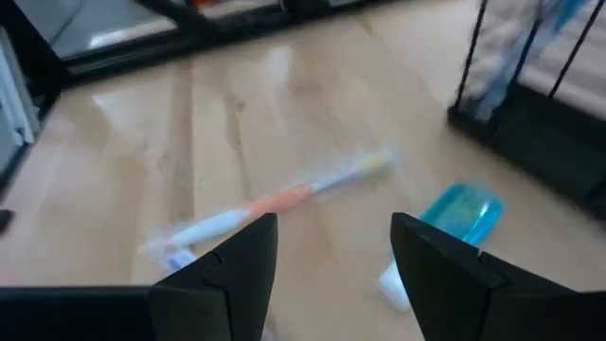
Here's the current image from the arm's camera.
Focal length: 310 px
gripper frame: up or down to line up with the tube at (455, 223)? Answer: Down
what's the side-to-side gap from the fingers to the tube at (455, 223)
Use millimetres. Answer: Right 82 mm
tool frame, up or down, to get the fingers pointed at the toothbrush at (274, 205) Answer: Down
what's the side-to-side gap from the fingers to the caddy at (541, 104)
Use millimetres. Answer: Right 185 mm
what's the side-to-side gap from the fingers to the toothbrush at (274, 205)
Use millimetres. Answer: Left 34 mm
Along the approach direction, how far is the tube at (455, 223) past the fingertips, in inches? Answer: 2.6 in
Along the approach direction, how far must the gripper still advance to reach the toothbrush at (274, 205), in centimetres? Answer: 11.4 cm
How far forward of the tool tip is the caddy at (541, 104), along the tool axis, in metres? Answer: 0.158 m
